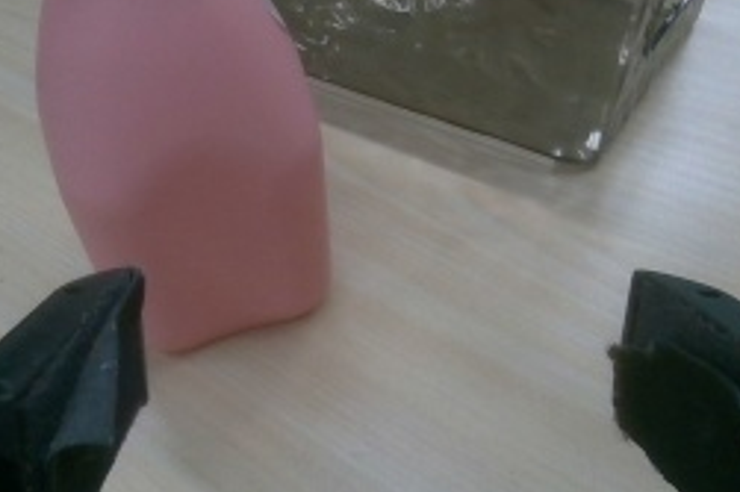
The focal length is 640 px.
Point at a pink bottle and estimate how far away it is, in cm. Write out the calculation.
Position in the image: (175, 101)
Endpoints: (47, 143), (304, 79)
Apparent size = √((304 - 47)² + (143 - 79)²) = 265 px
True size ≈ 6.3 cm
Depth = focal length · true size / apparent size = 640 · 6.3 / 265 = 15.2 cm
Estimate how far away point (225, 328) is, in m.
0.196
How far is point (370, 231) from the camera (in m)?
0.233
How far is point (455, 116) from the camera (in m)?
0.264
